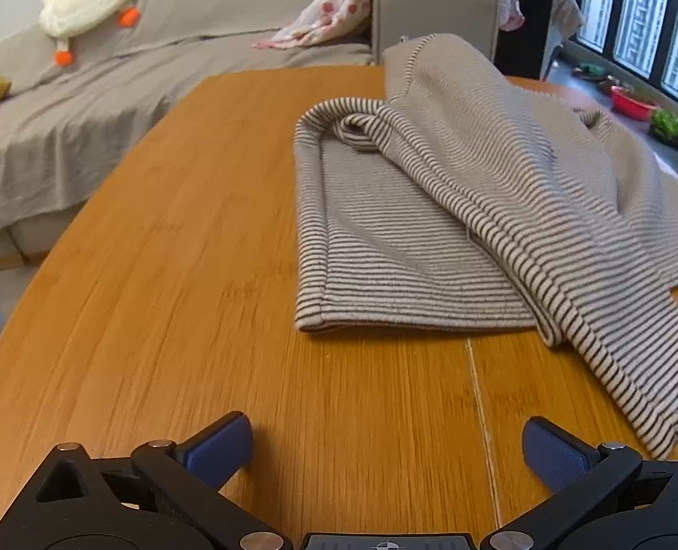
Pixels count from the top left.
**How far away does the wooden table at pixel (157, 282) sit from the point where this was shot?**
8.5 inches

**The spot at pixel (579, 60) is how far from the camera?**
111.2 inches

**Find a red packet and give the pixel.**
no red packet in view

**Estimate depth: the spot at pixel (162, 292).**
8.2 inches

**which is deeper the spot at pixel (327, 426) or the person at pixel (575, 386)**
can't see any person

